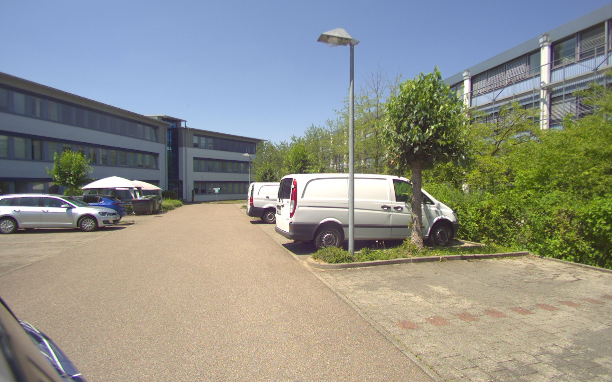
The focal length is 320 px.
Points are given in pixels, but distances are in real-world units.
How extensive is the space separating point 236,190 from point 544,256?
4654 cm

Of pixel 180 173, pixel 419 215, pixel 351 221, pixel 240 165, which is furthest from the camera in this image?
pixel 240 165

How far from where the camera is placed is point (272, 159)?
42310 millimetres

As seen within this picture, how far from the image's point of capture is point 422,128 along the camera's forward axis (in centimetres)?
658

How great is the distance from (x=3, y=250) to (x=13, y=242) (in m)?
1.65

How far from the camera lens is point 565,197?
23.2 ft

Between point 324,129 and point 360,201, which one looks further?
point 324,129

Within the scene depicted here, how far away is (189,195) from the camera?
143 ft

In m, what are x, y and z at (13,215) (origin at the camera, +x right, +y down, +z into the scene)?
(-10.73, 0.91, 11.85)

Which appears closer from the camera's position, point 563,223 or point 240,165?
point 563,223

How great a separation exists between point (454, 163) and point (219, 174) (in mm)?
43904

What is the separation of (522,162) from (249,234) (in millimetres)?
8629

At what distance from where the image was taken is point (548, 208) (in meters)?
7.22

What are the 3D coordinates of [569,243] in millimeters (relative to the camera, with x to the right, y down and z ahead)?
(5541, 1064, 6563)

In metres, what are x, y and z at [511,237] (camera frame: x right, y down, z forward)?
(5.29, 1.17, 8.00)

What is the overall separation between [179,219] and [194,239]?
771 centimetres

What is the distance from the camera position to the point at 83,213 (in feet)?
41.0

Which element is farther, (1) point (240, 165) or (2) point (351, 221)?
(1) point (240, 165)

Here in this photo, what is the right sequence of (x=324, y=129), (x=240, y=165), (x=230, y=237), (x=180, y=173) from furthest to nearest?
(x=240, y=165) → (x=180, y=173) → (x=324, y=129) → (x=230, y=237)

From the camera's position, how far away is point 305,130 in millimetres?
38525

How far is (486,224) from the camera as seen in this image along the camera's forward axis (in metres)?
8.92

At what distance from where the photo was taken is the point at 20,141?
935 inches

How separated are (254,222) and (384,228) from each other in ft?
27.2
